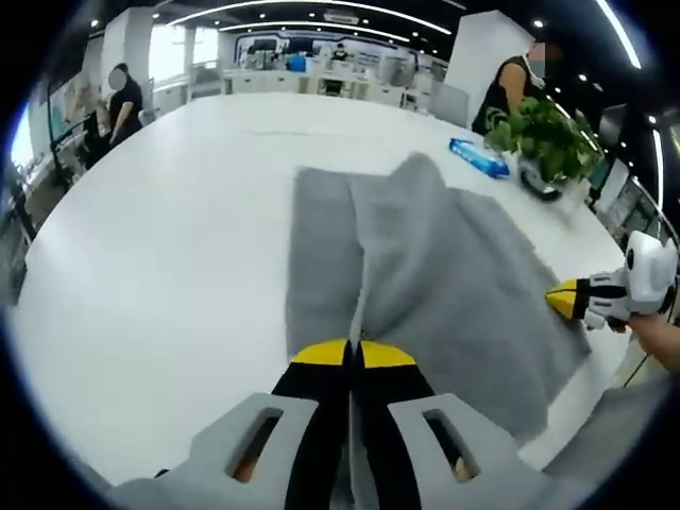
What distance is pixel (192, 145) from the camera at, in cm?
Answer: Its depth is about 34.8 centimetres.
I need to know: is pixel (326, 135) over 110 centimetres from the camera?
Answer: No
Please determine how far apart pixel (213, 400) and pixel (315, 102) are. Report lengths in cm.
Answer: About 92.4 centimetres, straight-line.
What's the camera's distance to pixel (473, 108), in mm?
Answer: Somewhere near 1739 millimetres.
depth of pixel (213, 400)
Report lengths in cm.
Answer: About 9.9 centimetres.
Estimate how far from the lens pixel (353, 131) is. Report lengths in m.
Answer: Close to 0.494 metres.
